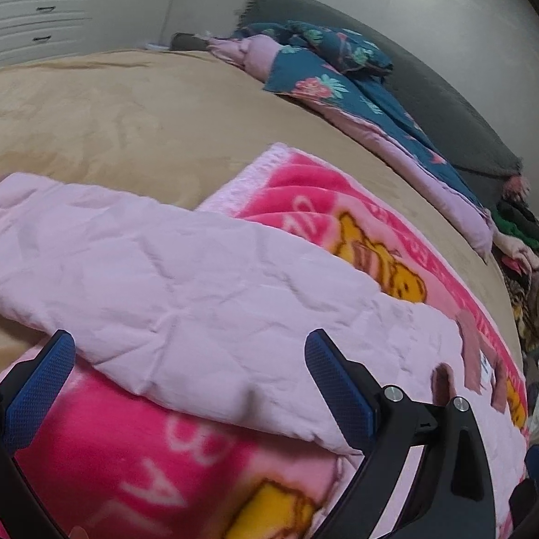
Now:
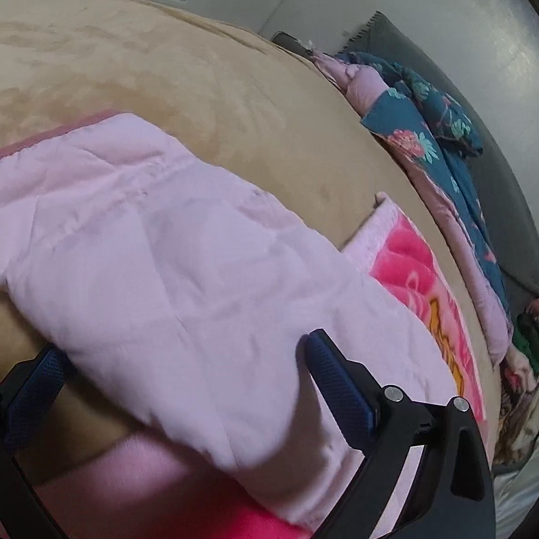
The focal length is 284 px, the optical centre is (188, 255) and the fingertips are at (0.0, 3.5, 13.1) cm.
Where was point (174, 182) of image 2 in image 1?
[38, 205]
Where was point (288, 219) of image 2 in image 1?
[117, 198]
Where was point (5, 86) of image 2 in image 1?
out of view
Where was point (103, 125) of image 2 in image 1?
out of view
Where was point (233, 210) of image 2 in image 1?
[67, 206]
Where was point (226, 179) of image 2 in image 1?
[66, 192]
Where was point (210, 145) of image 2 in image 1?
[80, 170]
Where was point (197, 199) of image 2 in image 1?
[41, 211]
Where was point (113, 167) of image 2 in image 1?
[6, 210]
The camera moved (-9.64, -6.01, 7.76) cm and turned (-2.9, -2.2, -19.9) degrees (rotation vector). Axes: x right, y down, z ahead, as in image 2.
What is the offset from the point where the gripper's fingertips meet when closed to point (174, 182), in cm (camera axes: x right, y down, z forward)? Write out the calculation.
Match in image 1: (38, 205)
Lens distortion: too large to triangulate
Depth by eye: about 15.2 cm
Right of the camera = (x - centre x) * depth / focal length = (174 - 188) * 15.2 / 284 = -0.7 cm
Down from the camera = (y - centre y) * depth / focal length = (182 - 255) * 15.2 / 284 = -3.9 cm
From the fingertips = (right, down, depth) - fingertips = (-0.7, -3.9, 15.2) - (0.0, 3.5, 13.1) = (-0.7, -7.4, 2.1) cm
Between the fingers? no
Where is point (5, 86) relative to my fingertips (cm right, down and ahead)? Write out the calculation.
Match in image 1: out of view, so can't triangulate
Depth by eye: about 18.5 cm
Right of the camera: about -16.8 cm
Down from the camera: about -15.6 cm
From the fingertips = (right, down, depth) - fingertips = (-16.8, -15.6, 18.5) - (0.0, 3.5, 13.1) = (-16.8, -19.1, 5.4) cm
Between the fingers? no
